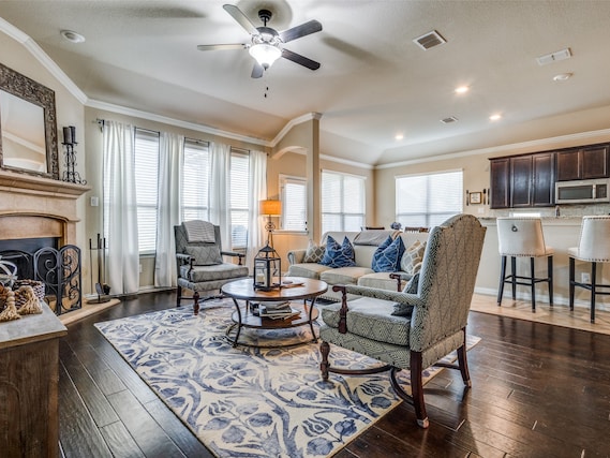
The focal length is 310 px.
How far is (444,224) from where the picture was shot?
1.71m

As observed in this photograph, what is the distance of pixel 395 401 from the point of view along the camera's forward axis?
187 centimetres

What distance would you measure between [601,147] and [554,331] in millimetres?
3932

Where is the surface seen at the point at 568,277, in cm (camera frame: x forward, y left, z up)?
(395, -343, -63)

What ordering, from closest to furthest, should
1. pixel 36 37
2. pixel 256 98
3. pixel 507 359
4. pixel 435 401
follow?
pixel 435 401 → pixel 507 359 → pixel 36 37 → pixel 256 98

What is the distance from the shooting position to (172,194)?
5055 mm

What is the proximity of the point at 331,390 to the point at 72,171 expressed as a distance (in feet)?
13.5

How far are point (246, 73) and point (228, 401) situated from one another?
12.4ft

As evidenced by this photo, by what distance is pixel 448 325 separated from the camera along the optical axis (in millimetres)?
1863

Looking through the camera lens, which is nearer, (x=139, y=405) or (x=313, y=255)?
(x=139, y=405)

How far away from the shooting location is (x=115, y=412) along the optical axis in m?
1.85

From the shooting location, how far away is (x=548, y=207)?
18.4 ft

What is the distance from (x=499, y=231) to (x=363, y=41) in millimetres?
2886

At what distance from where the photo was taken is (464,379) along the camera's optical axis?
2.07 metres

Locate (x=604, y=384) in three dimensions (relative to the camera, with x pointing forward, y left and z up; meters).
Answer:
(2.03, -2.01, -1.04)

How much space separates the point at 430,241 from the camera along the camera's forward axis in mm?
1642

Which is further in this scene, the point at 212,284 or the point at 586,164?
the point at 586,164

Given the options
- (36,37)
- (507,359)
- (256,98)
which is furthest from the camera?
(256,98)

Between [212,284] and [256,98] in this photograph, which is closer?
[212,284]

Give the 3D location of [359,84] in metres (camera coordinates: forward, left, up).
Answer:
(4.36, -0.77, 2.02)

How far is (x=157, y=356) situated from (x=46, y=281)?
1.99 meters

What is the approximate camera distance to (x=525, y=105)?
500 cm

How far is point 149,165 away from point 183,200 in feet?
2.32
